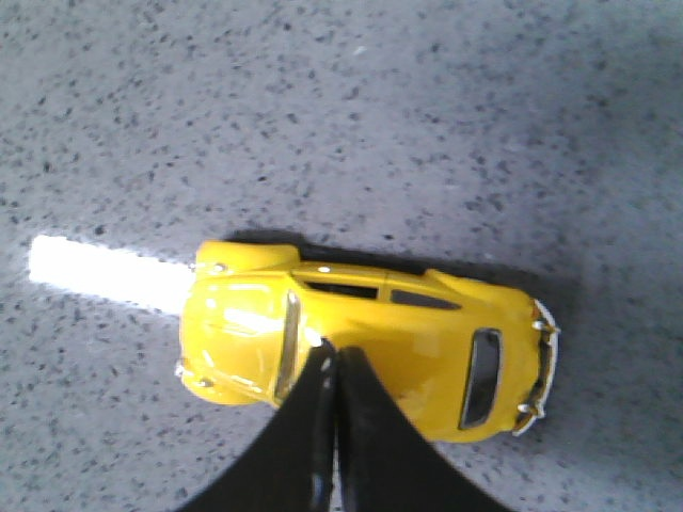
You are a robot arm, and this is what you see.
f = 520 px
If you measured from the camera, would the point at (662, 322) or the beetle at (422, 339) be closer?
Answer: beetle at (422, 339)
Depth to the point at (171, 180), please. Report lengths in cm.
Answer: 15.1
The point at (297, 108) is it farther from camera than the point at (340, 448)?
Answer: Yep
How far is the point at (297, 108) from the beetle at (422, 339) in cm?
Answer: 7.3
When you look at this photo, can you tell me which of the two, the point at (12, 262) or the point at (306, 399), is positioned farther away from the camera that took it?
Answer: point at (12, 262)
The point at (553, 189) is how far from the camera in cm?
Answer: 14.4
